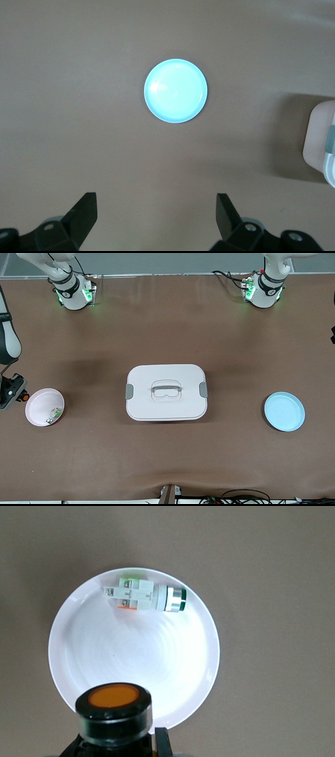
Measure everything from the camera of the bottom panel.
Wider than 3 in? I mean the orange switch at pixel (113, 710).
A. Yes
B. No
B. No
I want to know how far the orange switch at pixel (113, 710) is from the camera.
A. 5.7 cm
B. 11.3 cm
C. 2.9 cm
B. 11.3 cm
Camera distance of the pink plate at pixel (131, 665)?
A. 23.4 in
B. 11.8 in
B. 11.8 in
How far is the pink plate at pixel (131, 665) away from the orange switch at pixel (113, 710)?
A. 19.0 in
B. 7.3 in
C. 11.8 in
B. 7.3 in
